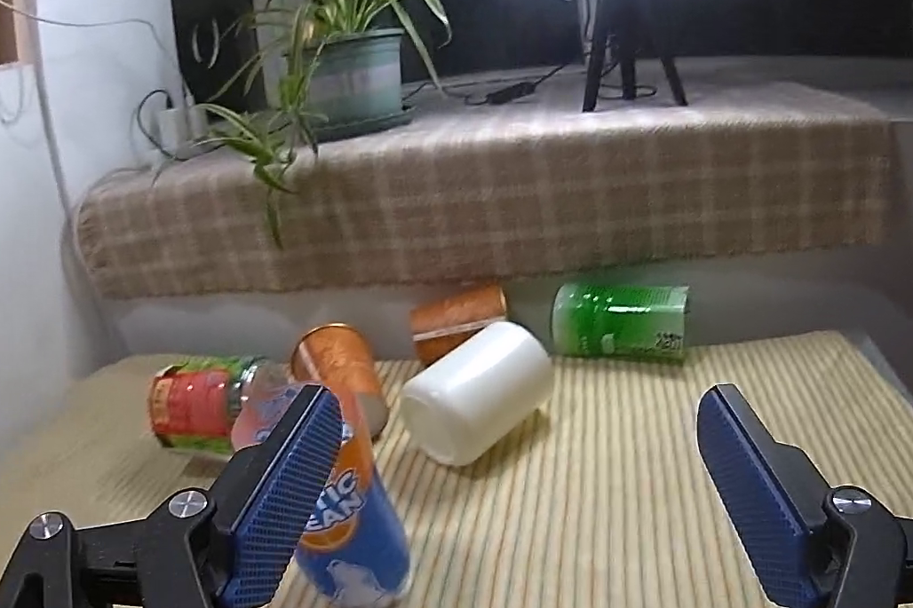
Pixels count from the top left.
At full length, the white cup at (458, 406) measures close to 11.1 centimetres.
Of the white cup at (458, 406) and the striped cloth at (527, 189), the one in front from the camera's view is the white cup.
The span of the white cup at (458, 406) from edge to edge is 6.6 centimetres.
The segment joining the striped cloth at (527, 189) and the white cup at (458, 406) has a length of 20.4 centimetres.
